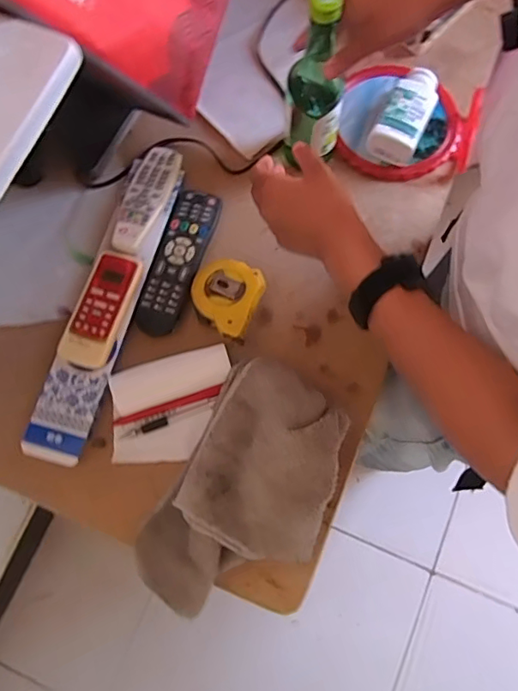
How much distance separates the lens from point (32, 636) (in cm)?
136.1

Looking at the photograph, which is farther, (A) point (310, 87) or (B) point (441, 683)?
(B) point (441, 683)

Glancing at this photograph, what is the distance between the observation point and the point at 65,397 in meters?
0.546

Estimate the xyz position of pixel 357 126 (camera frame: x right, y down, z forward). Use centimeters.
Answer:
(13.0, -28.9, 66.4)

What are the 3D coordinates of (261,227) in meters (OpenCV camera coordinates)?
(0.003, -0.146, 0.624)

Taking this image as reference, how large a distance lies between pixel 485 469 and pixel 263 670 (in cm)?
117.8

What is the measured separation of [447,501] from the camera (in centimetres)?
124.6

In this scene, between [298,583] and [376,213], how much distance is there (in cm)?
43.7

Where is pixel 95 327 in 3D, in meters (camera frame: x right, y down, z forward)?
(-0.178, -0.019, 0.549)

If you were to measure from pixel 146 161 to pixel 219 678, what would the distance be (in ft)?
4.140

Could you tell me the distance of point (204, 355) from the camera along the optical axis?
56.1cm

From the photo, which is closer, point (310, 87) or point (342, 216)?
point (342, 216)

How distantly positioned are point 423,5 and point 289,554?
1.663ft

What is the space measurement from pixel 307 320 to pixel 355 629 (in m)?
0.961

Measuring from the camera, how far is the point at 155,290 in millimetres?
578

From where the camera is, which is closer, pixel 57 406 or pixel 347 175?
pixel 57 406

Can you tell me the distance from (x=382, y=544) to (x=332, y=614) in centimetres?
20.4

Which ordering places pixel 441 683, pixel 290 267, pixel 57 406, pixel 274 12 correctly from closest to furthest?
pixel 57 406 < pixel 290 267 < pixel 274 12 < pixel 441 683

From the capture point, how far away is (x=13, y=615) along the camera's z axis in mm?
1183

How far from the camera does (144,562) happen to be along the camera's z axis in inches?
19.16

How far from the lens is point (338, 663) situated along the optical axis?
1206 mm

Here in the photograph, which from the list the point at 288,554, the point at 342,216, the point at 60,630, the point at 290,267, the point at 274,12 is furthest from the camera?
the point at 60,630

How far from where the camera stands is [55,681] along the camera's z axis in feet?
4.261
